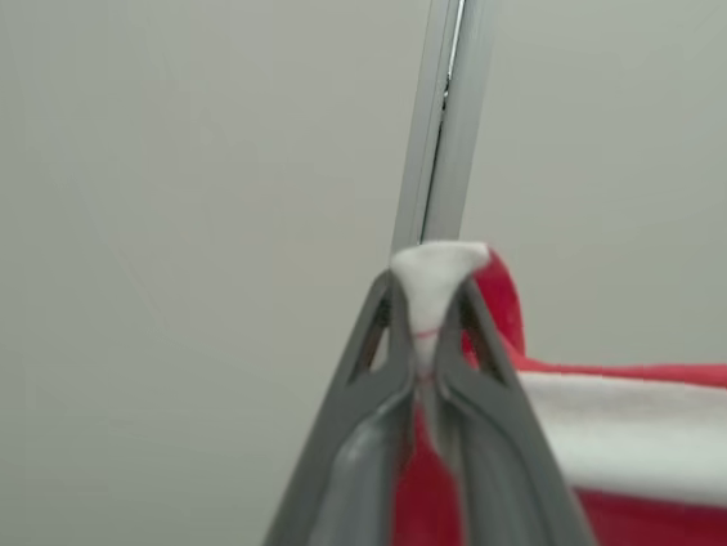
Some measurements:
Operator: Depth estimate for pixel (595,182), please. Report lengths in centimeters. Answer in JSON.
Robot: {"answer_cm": 68.2}
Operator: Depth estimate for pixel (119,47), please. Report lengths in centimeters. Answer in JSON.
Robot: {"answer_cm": 57.3}
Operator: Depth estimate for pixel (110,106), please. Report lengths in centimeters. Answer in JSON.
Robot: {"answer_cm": 58.5}
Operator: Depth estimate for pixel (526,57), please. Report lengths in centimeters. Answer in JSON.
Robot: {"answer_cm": 64.1}
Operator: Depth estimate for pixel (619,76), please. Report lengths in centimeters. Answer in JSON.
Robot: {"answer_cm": 66.3}
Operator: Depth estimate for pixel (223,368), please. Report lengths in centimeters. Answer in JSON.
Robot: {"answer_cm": 65.1}
